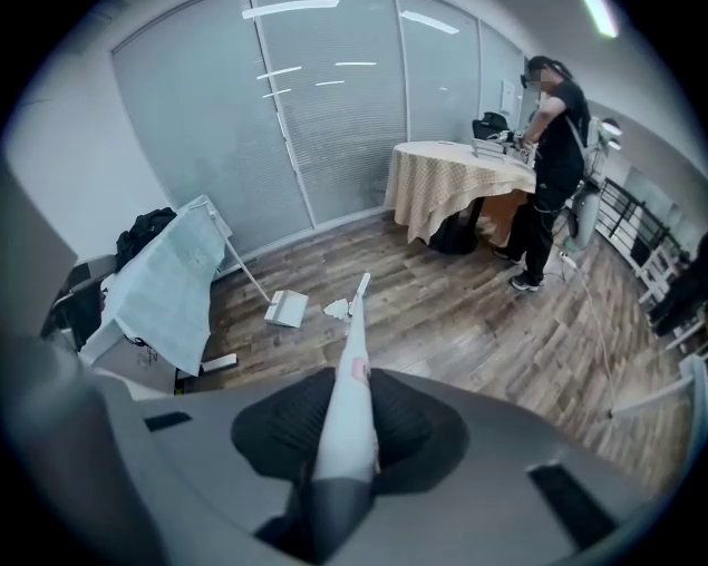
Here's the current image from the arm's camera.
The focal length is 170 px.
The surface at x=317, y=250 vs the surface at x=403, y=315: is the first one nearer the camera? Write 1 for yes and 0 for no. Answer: 0
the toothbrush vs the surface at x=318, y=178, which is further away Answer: no toothbrush in view
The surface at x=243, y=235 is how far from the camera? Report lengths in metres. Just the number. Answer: 1.391
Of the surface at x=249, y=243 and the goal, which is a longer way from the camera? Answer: not in this picture
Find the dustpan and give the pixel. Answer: x=289, y=310
